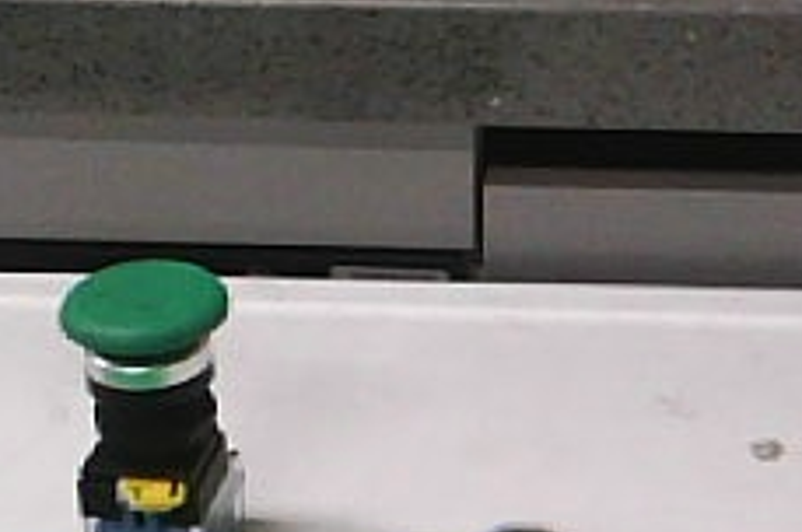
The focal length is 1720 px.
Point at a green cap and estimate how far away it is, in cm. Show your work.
Location: (152, 309)
Edge pixels: (61, 311), (225, 311)
Span in the image = 225 - 61 = 164 px
True span ≈ 3.7 cm
Distance = focal length · true span / span in the image = 1720 · 3.7 / 164 = 38.8 cm
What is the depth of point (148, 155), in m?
0.557
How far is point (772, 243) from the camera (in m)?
0.555
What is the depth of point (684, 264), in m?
0.561
